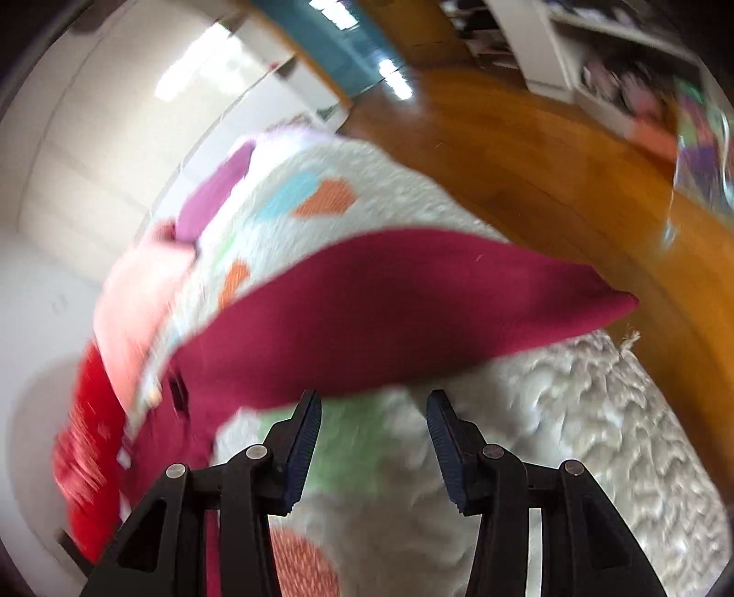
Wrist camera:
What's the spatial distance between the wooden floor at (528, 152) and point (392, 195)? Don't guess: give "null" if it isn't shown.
1.176 m
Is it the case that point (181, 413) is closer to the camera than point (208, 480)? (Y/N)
N
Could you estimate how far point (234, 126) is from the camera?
1.361 m
